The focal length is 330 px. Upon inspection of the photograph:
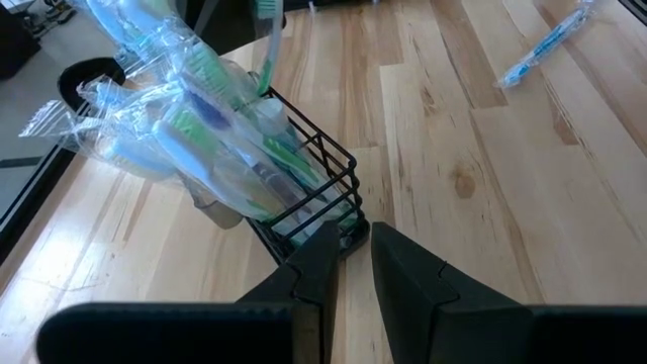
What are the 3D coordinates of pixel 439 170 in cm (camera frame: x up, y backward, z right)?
(1.5, -32.1, 11.1)

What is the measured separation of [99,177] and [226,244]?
0.738 feet

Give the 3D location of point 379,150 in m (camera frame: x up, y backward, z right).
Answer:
(0.038, -0.352, 0.057)

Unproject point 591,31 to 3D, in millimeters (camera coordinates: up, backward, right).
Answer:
(193, -407, 334)

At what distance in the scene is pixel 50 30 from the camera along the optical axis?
3484 millimetres

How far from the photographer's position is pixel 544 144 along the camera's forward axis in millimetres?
317

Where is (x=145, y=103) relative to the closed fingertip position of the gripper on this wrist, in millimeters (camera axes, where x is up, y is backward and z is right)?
(47, -1, -72)

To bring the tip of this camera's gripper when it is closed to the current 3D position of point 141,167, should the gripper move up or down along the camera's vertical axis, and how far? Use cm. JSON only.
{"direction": "up", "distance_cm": 2.7}

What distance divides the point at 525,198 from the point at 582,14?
0.31 m

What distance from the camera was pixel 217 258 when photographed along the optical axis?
30.7cm

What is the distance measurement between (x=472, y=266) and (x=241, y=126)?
0.21 m

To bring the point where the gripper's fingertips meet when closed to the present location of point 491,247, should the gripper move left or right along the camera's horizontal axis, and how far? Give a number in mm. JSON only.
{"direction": "right", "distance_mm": 125}

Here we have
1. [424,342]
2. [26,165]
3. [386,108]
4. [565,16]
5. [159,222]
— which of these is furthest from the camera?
[26,165]

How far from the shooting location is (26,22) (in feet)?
11.15

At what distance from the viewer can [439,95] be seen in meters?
0.39

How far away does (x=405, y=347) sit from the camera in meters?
0.07

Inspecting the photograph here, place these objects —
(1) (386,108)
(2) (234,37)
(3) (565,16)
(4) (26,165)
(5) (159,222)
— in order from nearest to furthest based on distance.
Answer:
(2) (234,37)
(5) (159,222)
(1) (386,108)
(3) (565,16)
(4) (26,165)

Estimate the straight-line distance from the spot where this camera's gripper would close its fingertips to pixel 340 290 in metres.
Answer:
0.17

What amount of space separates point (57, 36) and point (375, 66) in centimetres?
429.3

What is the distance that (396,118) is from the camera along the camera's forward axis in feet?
1.23

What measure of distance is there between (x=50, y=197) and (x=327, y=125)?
0.36 m

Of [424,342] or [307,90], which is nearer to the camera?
[424,342]

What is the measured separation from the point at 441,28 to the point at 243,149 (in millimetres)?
428

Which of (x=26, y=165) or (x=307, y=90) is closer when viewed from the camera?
(x=307, y=90)

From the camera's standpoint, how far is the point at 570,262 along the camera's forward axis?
246mm

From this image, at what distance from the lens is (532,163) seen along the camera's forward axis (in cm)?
30.6

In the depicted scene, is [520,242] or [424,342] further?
[520,242]
